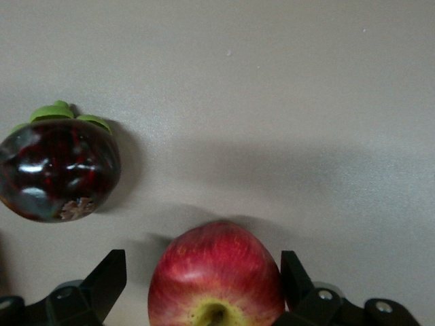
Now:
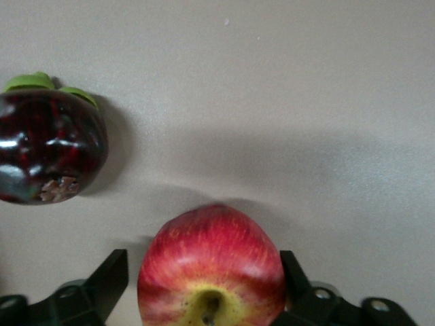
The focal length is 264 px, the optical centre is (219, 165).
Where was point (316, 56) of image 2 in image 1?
[312, 82]
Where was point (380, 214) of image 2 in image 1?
[376, 229]
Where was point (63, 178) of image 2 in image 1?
[81, 199]
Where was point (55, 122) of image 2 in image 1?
[75, 148]
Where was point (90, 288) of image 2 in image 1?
on the gripper
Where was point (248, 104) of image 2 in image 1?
[249, 127]
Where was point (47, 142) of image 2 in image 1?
[68, 167]
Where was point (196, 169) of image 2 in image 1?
[202, 187]
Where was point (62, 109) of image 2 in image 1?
[81, 137]
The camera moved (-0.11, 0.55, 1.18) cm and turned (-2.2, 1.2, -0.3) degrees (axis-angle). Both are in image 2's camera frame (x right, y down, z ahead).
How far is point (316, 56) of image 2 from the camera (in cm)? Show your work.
Same point in image 1: (312, 82)
Lens distortion: small
With the camera's turn undone = (312, 82) rotated by (2.2, -1.2, 0.3) degrees = (307, 72)
Parallax in y = 72 - 56 = 16 px
Pixels from centre = 72 - 165 = -93 px
Depth = (focal length · move down - pixels from centre · move ahead) / parallax = (264 · 0.55 - (-93) · 1.18) / 16 = (145.2 - (-109.74)) / 16 = 254.94 / 16 = 15.9 cm
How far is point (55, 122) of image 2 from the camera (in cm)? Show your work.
Same point in image 1: (75, 148)
Lens distortion: small
With the camera's turn undone = (75, 148) rotated by (2.2, -1.2, 0.3) degrees = (67, 137)
Parallax in y = 137 - 122 = 15 px
Pixels from centre = 137 - 165 = -28 px
Depth = (focal length · move down - pixels from centre · move ahead) / parallax = (264 · 0.55 - (-28) · 1.18) / 15 = (145.2 - (-33.04)) / 15 = 178.24 / 15 = 11.9 cm
